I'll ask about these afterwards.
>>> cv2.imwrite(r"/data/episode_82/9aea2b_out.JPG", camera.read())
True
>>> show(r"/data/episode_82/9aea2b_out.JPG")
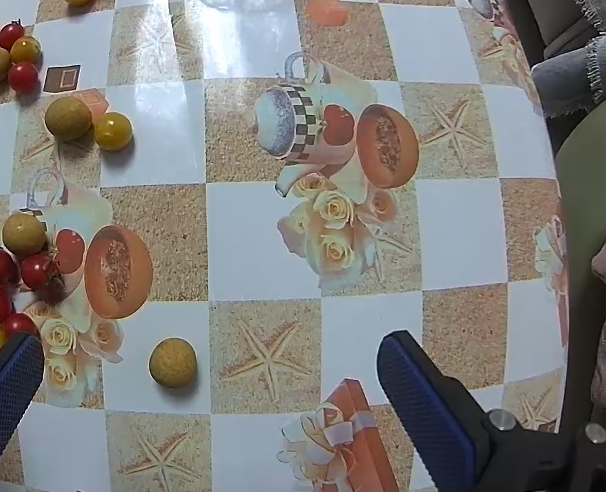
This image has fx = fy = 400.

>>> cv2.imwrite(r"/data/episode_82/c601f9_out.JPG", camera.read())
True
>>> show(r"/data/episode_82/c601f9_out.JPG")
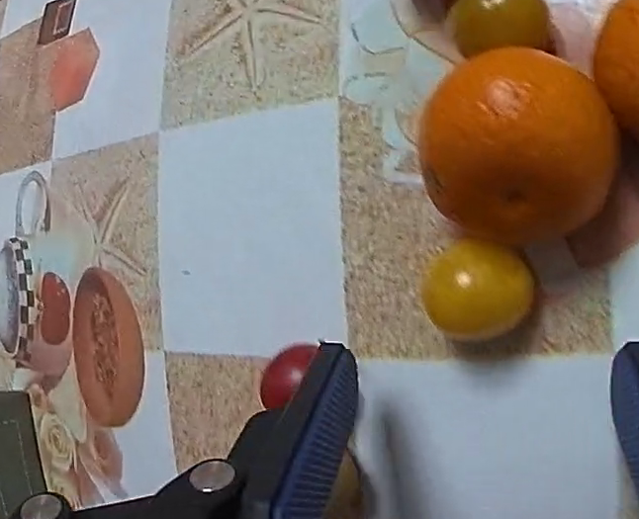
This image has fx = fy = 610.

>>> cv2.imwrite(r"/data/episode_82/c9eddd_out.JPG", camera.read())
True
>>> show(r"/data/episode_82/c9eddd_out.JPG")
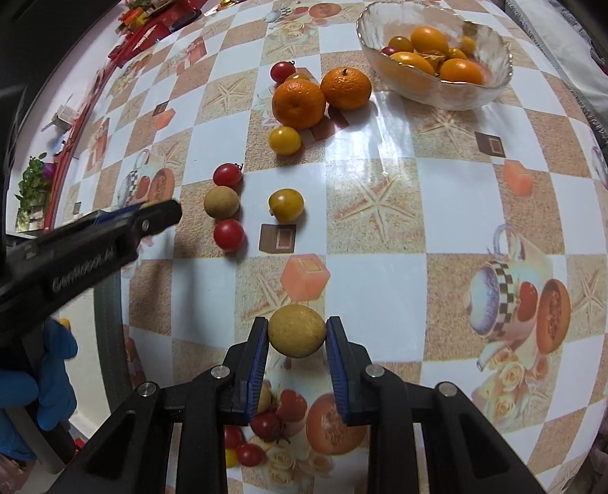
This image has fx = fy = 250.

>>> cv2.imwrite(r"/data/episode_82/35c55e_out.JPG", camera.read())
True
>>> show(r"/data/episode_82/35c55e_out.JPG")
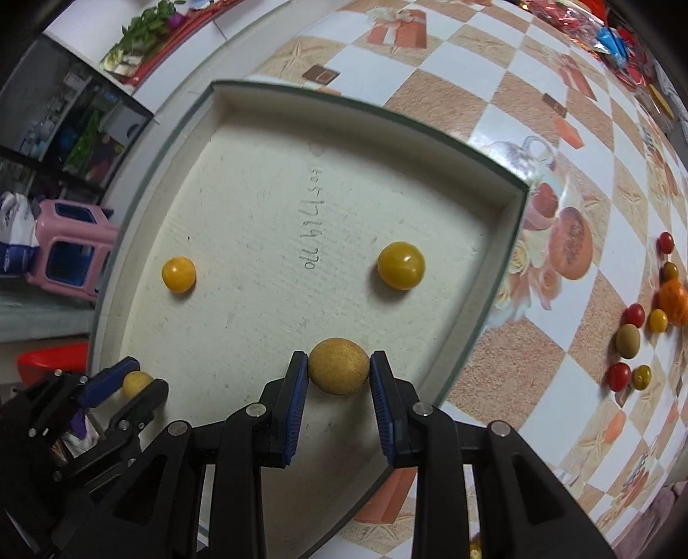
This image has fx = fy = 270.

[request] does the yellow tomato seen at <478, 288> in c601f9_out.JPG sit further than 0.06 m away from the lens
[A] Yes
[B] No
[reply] [A]
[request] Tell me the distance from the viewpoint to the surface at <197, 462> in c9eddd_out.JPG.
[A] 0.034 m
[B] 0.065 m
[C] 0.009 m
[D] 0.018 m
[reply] [A]
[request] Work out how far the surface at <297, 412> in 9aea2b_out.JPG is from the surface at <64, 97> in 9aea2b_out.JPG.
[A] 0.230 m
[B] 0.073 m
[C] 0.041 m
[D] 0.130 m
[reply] [A]
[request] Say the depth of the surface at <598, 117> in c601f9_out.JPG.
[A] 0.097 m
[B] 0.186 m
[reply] [A]
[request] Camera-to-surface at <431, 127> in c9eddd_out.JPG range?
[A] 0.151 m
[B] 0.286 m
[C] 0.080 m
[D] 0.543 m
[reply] [A]
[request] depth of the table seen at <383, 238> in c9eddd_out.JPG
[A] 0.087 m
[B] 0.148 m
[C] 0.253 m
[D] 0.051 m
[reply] [B]
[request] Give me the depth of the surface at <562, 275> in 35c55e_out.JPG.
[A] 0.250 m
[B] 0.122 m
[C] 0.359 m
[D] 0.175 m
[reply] [B]
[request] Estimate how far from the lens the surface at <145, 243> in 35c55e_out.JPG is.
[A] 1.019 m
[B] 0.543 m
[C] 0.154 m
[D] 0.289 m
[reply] [C]
